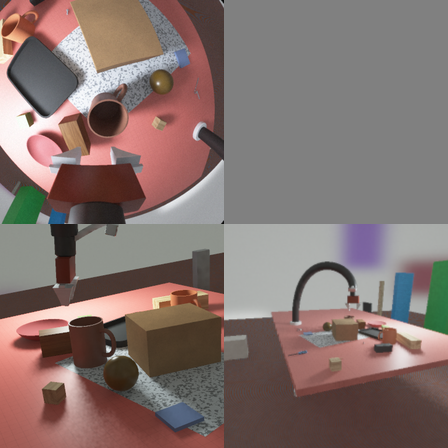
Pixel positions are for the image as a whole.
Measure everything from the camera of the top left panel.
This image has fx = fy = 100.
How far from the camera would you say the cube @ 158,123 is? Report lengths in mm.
I'd estimate 284 mm.
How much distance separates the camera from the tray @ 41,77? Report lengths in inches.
8.9 in or so.
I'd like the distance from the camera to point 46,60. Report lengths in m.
Looks like 0.214 m.
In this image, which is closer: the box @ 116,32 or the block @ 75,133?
The box sits closer.
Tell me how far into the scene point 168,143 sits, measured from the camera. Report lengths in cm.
Roughly 35.6 cm.
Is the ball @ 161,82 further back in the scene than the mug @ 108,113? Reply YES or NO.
NO
